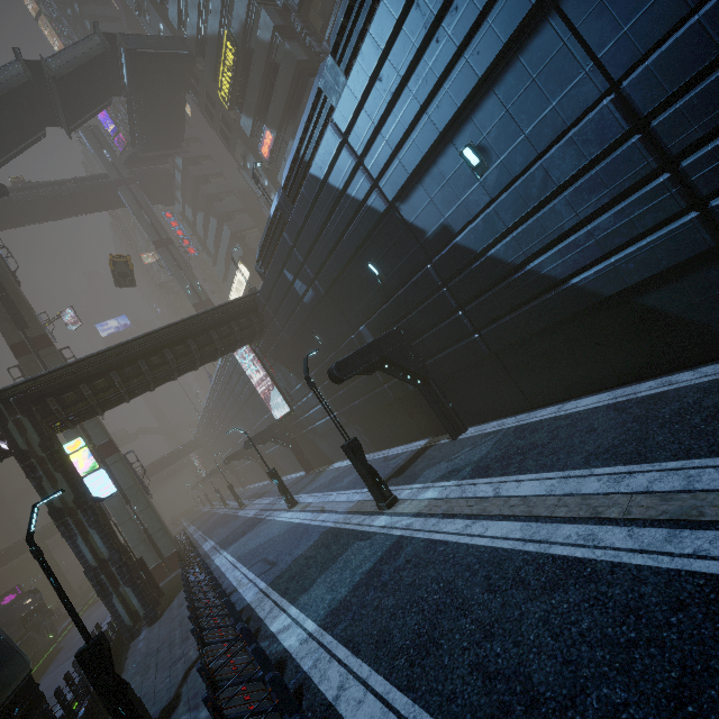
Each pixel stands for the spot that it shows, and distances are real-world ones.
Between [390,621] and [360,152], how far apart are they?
507 inches

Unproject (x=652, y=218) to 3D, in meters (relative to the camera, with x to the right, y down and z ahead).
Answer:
(6.04, -2.91, 7.42)

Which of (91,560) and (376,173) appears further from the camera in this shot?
(91,560)

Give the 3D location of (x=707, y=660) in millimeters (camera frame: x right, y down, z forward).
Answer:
(3251, 2810, 3361)

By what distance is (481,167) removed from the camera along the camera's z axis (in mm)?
9609

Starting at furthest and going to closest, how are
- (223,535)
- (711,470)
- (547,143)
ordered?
(223,535)
(547,143)
(711,470)

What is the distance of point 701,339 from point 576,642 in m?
7.22

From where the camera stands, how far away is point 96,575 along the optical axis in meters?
15.6

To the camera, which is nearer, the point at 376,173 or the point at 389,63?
the point at 389,63

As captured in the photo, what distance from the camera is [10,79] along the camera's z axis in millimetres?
25594

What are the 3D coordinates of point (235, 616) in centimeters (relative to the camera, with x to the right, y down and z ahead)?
(-307, 634, 888)

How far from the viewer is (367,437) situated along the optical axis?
818 inches

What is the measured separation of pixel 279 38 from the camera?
2486 centimetres

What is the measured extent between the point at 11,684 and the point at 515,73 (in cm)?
2123

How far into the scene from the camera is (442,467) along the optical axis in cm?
1203

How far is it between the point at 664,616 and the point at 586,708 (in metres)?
1.30

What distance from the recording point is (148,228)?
141 feet

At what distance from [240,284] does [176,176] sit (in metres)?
18.0

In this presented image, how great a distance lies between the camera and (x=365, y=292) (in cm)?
1525

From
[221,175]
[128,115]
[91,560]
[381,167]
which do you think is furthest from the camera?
[221,175]

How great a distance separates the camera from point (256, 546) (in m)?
17.5

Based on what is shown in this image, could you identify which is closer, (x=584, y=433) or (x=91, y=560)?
(x=584, y=433)

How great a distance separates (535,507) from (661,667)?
3.52 m
